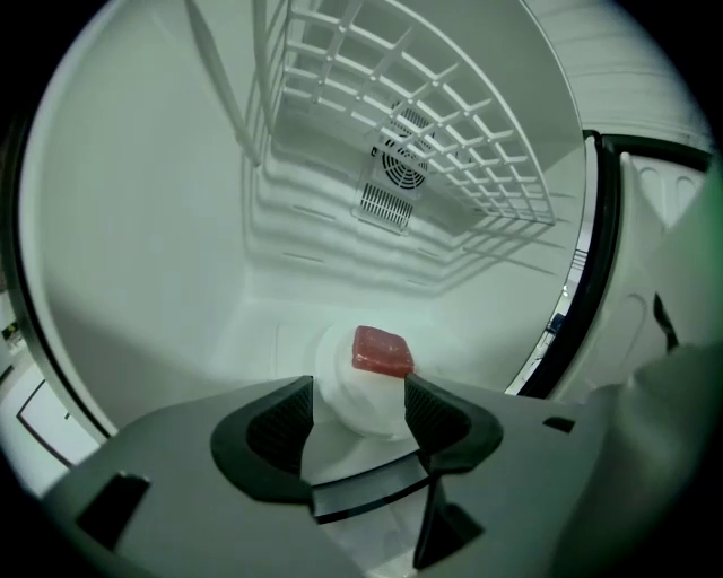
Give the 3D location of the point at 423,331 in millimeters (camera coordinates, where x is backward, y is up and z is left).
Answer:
(-321, -78, -124)

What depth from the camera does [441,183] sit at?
0.22 meters

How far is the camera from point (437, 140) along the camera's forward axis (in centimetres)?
22.0

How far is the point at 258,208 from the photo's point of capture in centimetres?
16.4

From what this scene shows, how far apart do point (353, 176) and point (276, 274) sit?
0.524 feet

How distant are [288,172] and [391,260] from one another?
0.19 meters

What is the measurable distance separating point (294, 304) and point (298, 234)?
92 mm

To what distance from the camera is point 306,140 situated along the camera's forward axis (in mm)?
158

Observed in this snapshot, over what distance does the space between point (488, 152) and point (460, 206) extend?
134 mm

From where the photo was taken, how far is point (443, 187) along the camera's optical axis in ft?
0.76

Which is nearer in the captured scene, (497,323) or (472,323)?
(497,323)

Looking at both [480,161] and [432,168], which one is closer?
[480,161]

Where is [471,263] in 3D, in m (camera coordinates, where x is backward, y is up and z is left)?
(-0.282, 0.052, -0.206)

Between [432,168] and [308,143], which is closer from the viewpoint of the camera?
[308,143]

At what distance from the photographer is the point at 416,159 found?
18.6 centimetres

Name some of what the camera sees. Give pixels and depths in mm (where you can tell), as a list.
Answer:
- food (383,352)
- fan grille (390,185): 217 mm
- white wire shelf (428,112)
- plate (343,395)

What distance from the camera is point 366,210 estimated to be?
22.3 centimetres

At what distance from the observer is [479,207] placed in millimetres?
243
